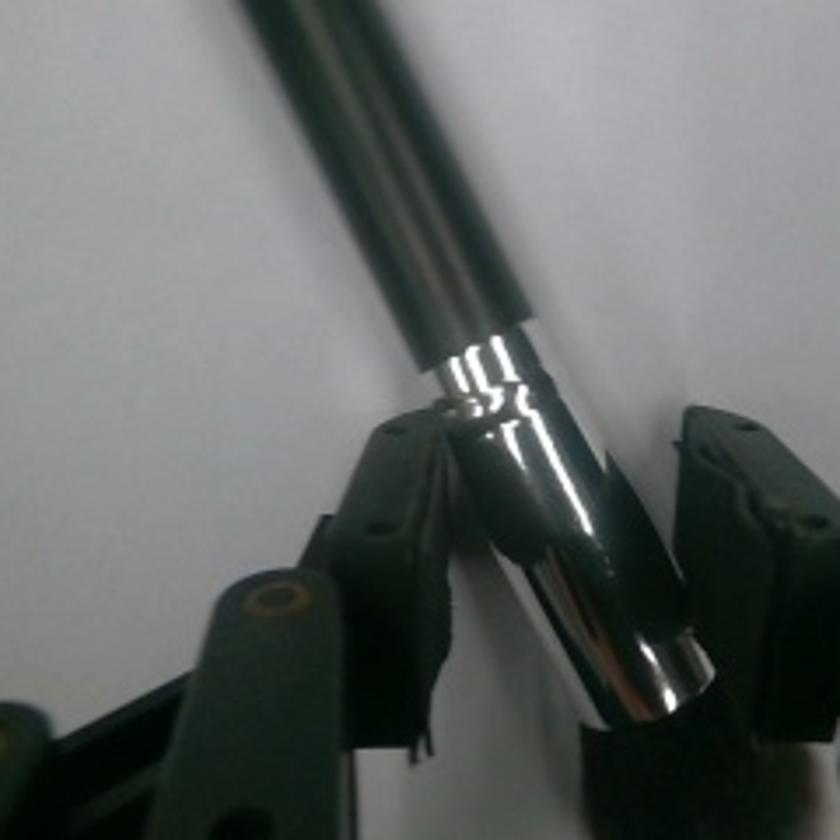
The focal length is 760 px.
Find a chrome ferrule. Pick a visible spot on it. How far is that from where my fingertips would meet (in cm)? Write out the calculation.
Where the fingertips would meet: at (559, 464), depth ≈ 11.2 cm
Chrome ferrule: at (586, 558), depth ≈ 8.6 cm
Ahead = object depth − fingertip depth = 8.6 − 11.2 = -2.6 cm
Right of the fingertips ≈ 0.1 cm
Down from the fingertips ≈ 0.9 cm
Distance = √(ahead² + right² + down²) = √((-2.6)² + 0.1² + 0.9²) = 2.8 cm
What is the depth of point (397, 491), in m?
0.074
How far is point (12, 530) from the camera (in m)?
0.111
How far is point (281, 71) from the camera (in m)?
0.093
